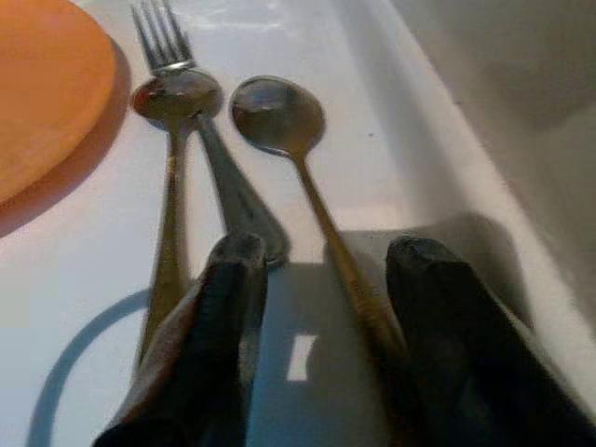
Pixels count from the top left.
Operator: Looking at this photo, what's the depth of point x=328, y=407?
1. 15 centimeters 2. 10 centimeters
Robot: 2
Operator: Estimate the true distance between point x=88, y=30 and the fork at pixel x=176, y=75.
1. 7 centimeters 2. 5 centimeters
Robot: 1
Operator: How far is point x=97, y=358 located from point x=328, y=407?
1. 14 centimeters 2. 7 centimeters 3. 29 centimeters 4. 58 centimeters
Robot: 2
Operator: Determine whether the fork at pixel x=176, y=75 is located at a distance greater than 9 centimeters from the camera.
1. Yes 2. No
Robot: 1
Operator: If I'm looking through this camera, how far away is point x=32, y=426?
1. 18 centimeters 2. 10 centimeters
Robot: 2
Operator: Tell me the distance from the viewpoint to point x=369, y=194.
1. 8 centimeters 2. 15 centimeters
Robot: 2
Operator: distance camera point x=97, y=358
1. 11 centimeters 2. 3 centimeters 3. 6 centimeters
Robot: 1
